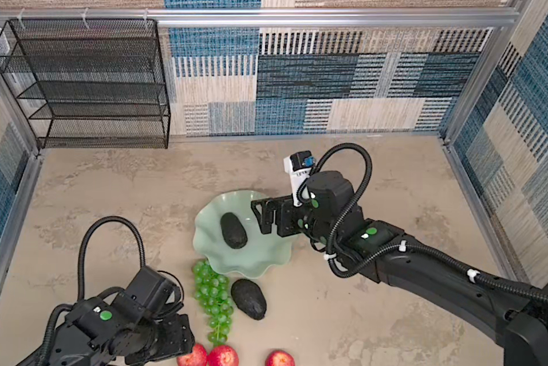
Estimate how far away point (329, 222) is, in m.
0.690
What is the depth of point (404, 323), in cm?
89.9
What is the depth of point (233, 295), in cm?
90.1
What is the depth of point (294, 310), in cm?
91.3
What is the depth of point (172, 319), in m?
0.727
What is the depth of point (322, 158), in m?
0.733
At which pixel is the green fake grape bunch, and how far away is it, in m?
(214, 288), 0.892 m
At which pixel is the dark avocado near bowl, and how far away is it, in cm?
(247, 295), 88.5 cm
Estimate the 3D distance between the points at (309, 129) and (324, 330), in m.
0.589
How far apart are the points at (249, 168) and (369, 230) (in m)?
0.572
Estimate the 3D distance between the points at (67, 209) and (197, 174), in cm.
34.1
